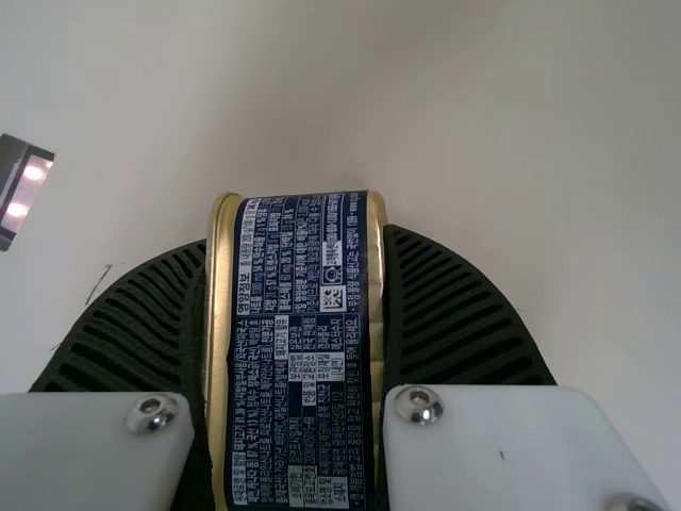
Prompt: Which is closer to where the photo was taken from, the surface at (x=504, y=234) or the surface at (x=5, y=293)?
Response: The surface at (x=504, y=234)

Prompt: Distance from the surface at (x=655, y=397) to the surface at (x=601, y=380), in mm?
Response: Approximately 15 mm

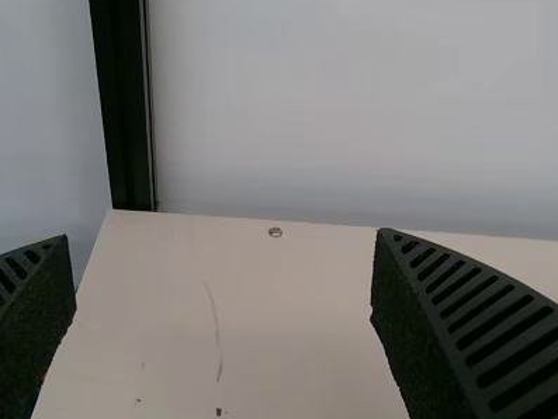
Prompt: Which is closer to where the photo was taken from, the surface at (x=277, y=359) or the surface at (x=537, y=41)?
Response: The surface at (x=277, y=359)

Prompt: Distance from the surface at (x=537, y=41) to the surface at (x=529, y=207), in mm?
Response: Approximately 189 mm

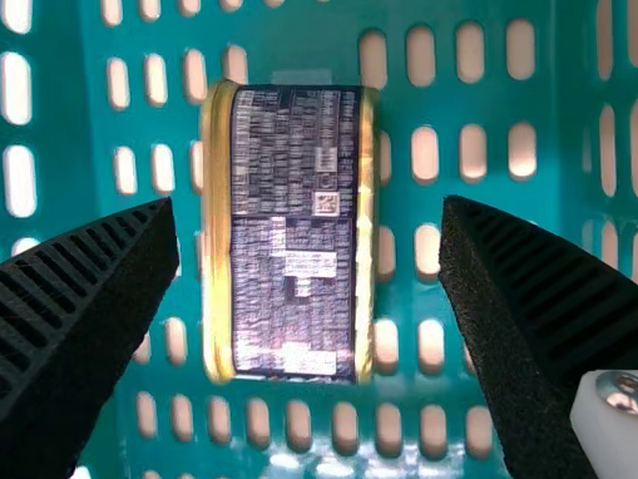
Prompt: Which is closer to where the photo was taken from, the surface at (x=390, y=126) or the surface at (x=118, y=225)?
Response: The surface at (x=118, y=225)

Prompt: Distance from the surface at (x=514, y=231) to the can at pixel (x=298, y=253), in mm?
Response: Approximately 61 mm

